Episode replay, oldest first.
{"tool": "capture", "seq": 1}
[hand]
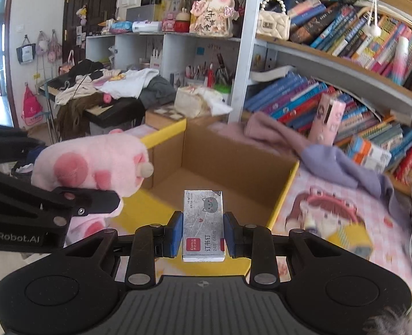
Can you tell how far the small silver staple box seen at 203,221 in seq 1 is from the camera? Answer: Around 0.138 m.
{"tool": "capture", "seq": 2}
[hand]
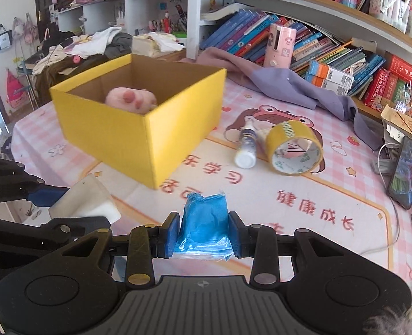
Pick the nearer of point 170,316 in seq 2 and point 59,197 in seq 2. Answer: Looks like point 170,316 in seq 2.
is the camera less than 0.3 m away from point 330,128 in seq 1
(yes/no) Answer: no
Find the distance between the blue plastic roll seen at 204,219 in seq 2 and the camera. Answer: Maybe 0.130 m.
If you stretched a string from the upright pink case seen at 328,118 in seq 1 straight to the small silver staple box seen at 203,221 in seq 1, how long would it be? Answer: Straight line: 0.559 m.
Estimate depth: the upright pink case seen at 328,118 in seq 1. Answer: About 0.534 m.
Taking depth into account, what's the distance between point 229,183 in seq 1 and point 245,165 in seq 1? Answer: approx 0.058 m
